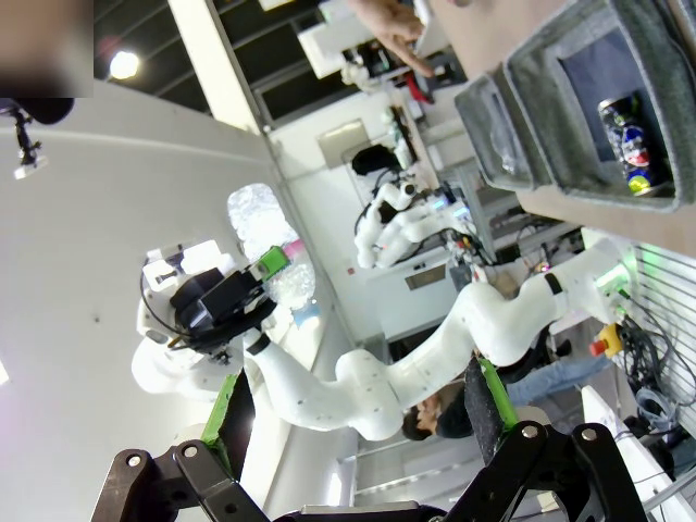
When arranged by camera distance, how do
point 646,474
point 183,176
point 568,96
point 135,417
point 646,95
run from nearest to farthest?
point 646,95 → point 568,96 → point 646,474 → point 135,417 → point 183,176

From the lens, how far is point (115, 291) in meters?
2.010

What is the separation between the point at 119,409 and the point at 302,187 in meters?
4.885

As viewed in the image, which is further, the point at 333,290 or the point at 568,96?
the point at 333,290

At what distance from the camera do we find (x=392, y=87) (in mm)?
5649

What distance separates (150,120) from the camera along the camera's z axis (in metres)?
3.172

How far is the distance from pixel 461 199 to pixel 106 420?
228.5 cm

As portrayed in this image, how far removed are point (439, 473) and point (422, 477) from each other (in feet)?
0.588

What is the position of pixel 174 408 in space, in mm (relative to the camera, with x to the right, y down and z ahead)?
(-976, 790, 2031)

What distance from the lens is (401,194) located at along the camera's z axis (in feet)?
7.762

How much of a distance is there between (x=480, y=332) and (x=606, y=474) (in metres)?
0.764

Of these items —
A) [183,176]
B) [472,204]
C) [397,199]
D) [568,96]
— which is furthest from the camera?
[183,176]

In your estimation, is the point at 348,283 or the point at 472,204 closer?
the point at 472,204

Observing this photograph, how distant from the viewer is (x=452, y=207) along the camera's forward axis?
2.365 m

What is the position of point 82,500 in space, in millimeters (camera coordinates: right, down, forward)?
(-1100, 964, 1187)

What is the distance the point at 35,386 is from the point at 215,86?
15.531ft

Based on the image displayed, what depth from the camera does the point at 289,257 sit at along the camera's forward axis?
0.427 metres

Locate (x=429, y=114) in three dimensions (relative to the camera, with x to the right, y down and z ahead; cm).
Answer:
(112.3, -209.7, 504.7)

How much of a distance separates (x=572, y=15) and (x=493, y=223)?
2.158m

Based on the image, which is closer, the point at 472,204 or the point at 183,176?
the point at 472,204

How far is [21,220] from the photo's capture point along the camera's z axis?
1.482 metres

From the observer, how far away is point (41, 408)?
1237mm

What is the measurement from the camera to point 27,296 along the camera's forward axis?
4.578 feet
